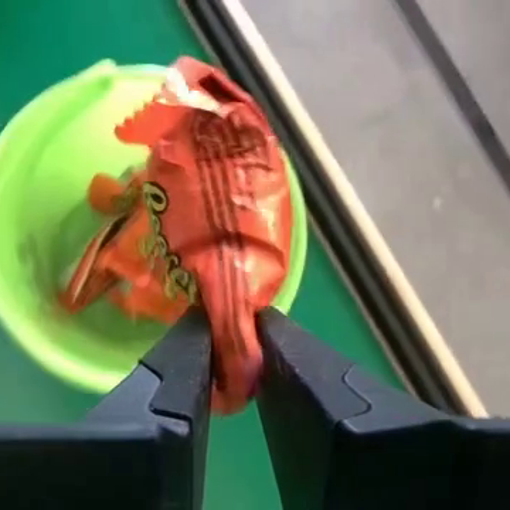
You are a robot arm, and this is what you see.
Is the orange candy at x=207, y=186 less than 2.1 inches from the gripper's fingertips? (Y/N)
Y.
